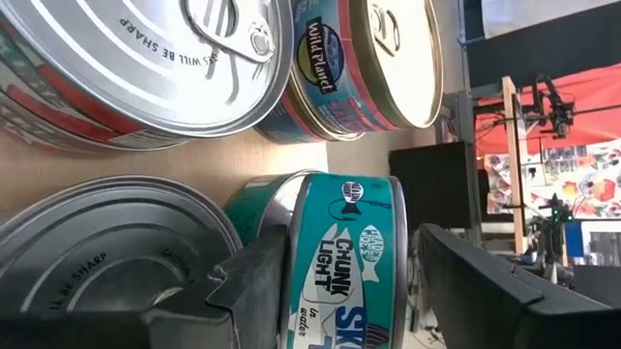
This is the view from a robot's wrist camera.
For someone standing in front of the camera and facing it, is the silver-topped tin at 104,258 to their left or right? Right
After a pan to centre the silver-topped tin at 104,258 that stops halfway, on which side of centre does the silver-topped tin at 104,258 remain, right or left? Left
